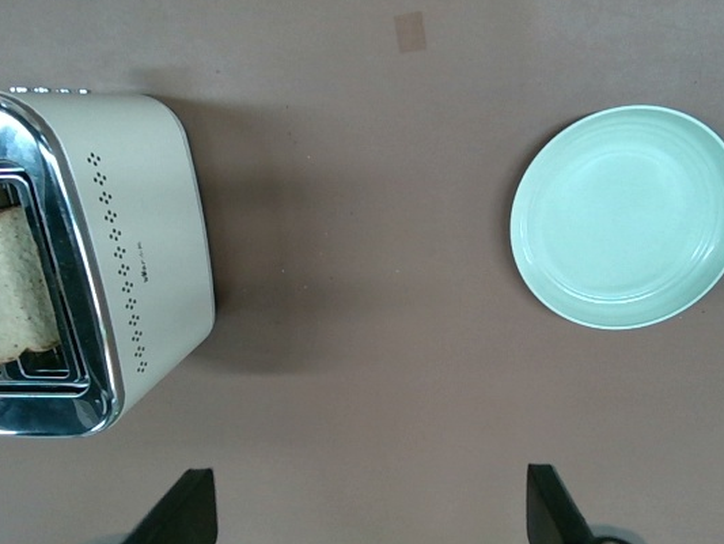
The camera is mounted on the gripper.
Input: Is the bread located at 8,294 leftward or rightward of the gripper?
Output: Left.
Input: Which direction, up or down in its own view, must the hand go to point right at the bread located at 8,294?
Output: Up.
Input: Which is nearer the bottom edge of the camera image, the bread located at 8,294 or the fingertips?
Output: The fingertips.
